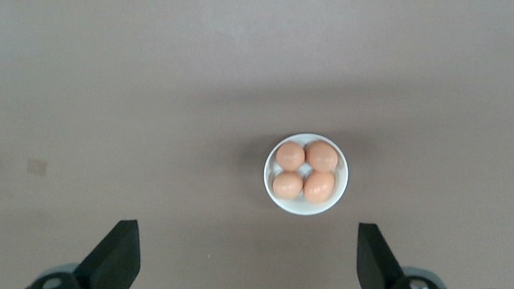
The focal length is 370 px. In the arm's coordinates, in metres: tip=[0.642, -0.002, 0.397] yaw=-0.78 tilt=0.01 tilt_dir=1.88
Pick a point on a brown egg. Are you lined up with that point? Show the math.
Brown egg: at (319, 184)
Spot straight below the gripper: (269, 106)
Gap right in the picture: about 0.069 m
Gap up in the picture: about -0.107 m
Picture right, in the arm's axes = (cos(yaw), sin(yaw)) = (cos(-0.78), sin(-0.78)) = (0.711, -0.703)
Picture up, in the arm's axes = (-sin(yaw), cos(yaw)) = (0.703, 0.711)
Move = gap right * picture right + gap up * picture up = 0.069 * (0.711, -0.703) + (-0.107) * (0.703, 0.711) = (-0.026, -0.125) m
Target = tip + move = (0.642, -0.002) + (-0.026, -0.125) = (0.616, -0.127) m
Distance to move = sqrt((-0.026)^2 + (-0.125)^2) = 0.128 m
Lined up (within 0.02 m)? 0.128 >= 0.02, so no
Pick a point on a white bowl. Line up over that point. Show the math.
White bowl: at (298, 206)
Spot straight below the gripper: (269, 106)
Gap right in the picture: about 0.040 m
Gap up in the picture: about -0.144 m
Picture right, in the arm's axes = (cos(yaw), sin(yaw)) = (cos(-0.78), sin(-0.78)) = (0.711, -0.703)
Picture up, in the arm's axes = (-sin(yaw), cos(yaw)) = (0.703, 0.711)
Move = gap right * picture right + gap up * picture up = 0.040 * (0.711, -0.703) + (-0.144) * (0.703, 0.711) = (-0.073, -0.131) m
Target = tip + move = (0.642, -0.002) + (-0.073, -0.131) = (0.569, -0.133) m
Distance to move = sqrt((-0.073)^2 + (-0.131)^2) = 0.150 m
Lined up to begin with (within 0.02 m)? 0.150 >= 0.02, so no
